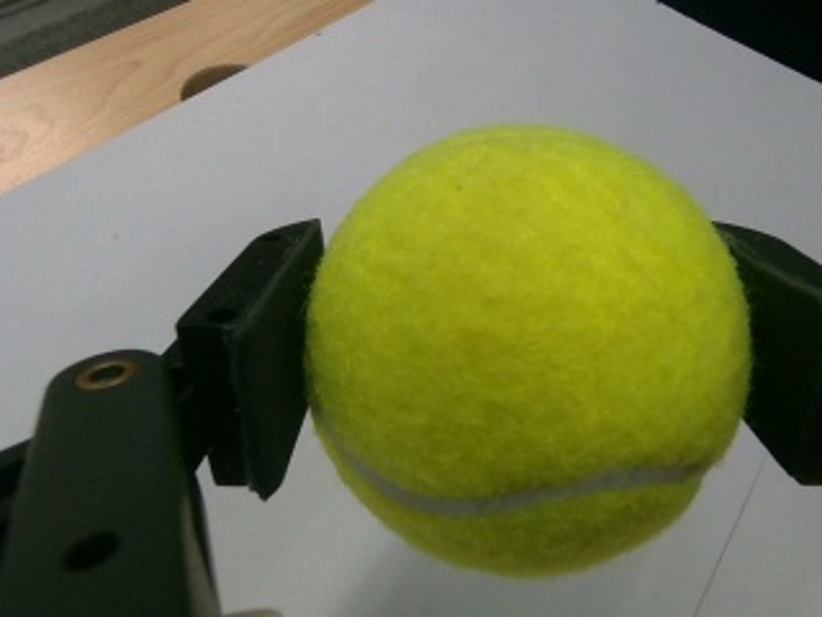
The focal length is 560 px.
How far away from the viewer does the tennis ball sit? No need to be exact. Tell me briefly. Estimated at 70 mm.
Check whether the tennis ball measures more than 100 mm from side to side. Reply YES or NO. NO
